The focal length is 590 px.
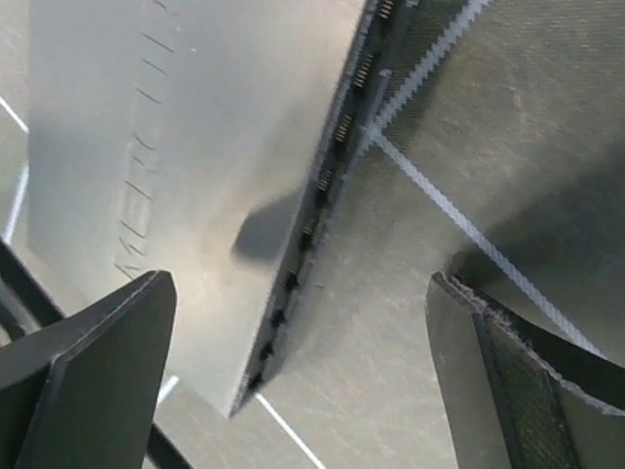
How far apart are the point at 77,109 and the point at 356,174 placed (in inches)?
3.25

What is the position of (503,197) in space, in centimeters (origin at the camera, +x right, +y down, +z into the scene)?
(4.3, -0.9, 13.5)

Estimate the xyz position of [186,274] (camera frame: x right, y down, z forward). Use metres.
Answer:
(-0.036, 0.011, 0.169)

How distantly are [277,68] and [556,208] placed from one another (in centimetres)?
6.7

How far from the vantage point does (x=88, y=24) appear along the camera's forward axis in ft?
0.499

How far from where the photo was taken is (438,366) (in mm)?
147

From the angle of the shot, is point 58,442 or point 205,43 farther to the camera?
point 205,43

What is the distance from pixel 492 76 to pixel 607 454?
0.085 metres

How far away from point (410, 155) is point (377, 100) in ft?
0.052

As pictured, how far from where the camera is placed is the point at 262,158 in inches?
5.39

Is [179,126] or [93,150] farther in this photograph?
[93,150]

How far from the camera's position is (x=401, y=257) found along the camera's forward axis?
157mm

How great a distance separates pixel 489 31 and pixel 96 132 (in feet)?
0.359

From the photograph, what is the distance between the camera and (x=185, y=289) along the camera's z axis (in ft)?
0.567

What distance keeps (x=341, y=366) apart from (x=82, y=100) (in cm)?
11.0

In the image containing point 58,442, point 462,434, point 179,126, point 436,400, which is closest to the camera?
point 58,442

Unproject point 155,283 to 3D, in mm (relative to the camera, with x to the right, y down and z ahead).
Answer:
(-35, 11, 131)

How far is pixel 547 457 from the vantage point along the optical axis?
79 millimetres

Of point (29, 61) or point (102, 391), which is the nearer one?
point (102, 391)

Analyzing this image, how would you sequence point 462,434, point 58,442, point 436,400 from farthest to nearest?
point 436,400
point 462,434
point 58,442

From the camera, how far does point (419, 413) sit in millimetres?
174

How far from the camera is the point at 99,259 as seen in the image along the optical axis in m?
0.191

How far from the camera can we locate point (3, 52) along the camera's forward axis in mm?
221
